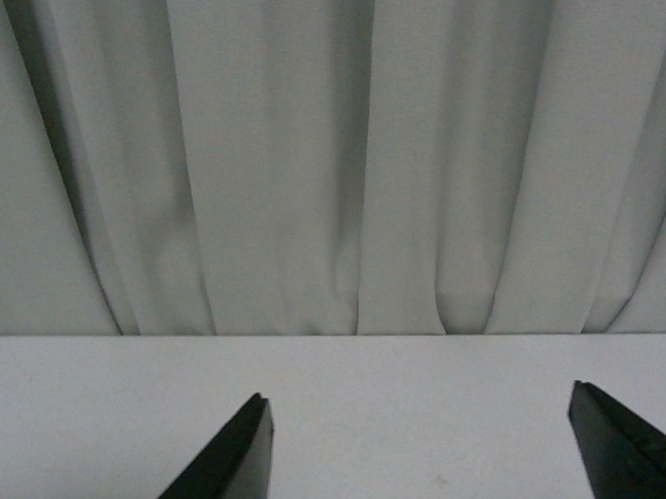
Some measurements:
Q: Depth of the surface at (414, 289) from the viewer? Measure in millimeters.
A: 492
Q: Find the distance between the surface at (51, 258) and the surface at (239, 437). Measure in millimeters.
A: 482
Q: Find the distance between the surface at (632, 397) and the surface at (117, 399). Measure in millimeters.
A: 454
